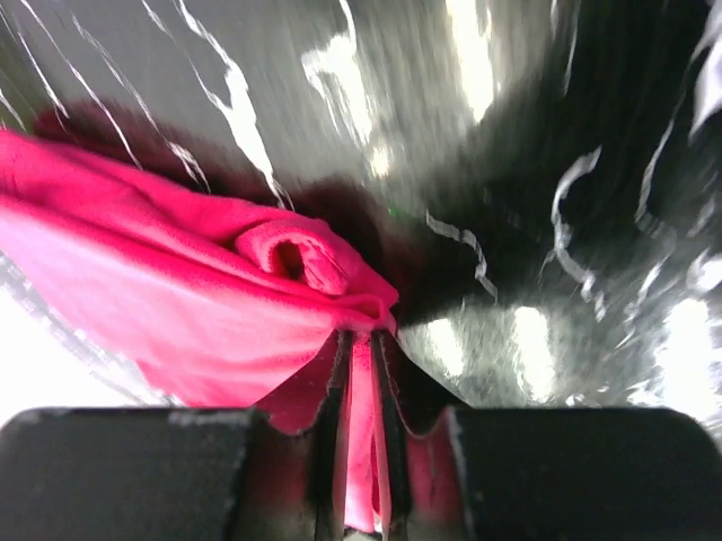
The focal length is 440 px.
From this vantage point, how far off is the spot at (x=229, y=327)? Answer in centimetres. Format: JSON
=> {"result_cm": 15.8}
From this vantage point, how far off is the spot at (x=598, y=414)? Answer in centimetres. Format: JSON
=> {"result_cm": 3.4}
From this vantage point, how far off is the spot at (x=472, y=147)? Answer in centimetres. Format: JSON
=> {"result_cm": 8.9}
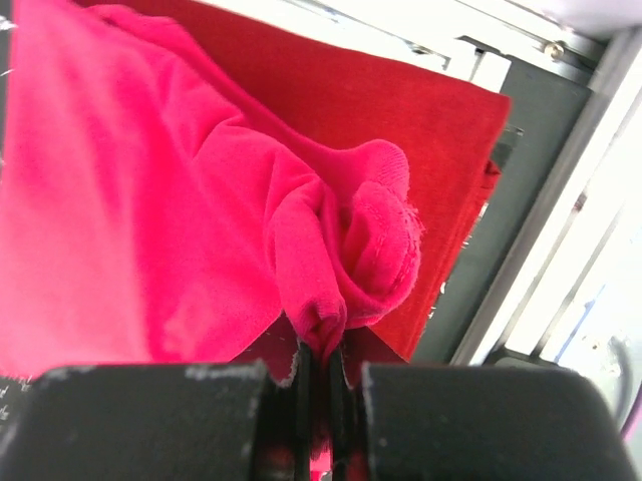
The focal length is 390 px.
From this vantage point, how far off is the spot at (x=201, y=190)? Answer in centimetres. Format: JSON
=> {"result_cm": 19.0}
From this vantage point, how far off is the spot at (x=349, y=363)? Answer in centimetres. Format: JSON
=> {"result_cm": 7.9}
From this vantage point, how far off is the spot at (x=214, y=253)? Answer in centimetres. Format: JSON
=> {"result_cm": 19.7}
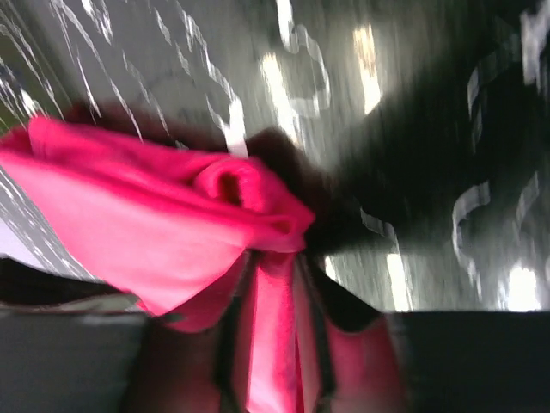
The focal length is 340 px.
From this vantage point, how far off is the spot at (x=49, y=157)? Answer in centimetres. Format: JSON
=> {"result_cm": 18.3}
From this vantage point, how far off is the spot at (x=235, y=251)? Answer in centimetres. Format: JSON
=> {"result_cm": 13.8}
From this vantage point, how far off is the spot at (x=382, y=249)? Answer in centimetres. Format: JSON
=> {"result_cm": 12.3}
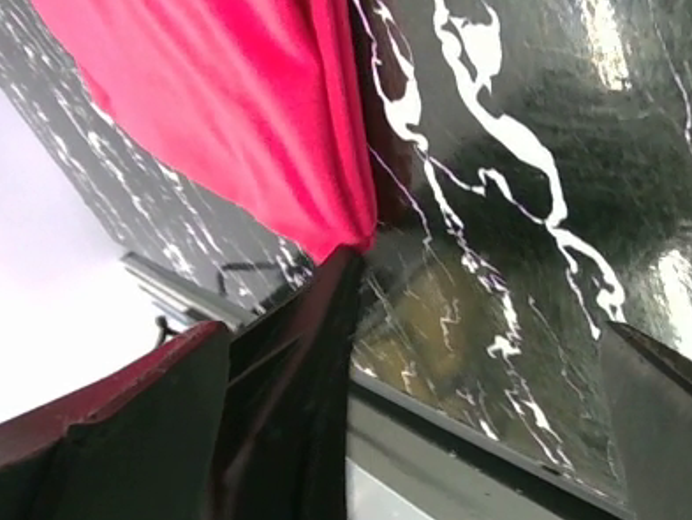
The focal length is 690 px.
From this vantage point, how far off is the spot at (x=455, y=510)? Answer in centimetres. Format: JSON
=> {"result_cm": 45.6}
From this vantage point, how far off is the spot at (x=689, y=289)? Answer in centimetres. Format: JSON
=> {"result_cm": 16.6}
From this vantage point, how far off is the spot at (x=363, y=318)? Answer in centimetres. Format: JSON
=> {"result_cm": 36.0}
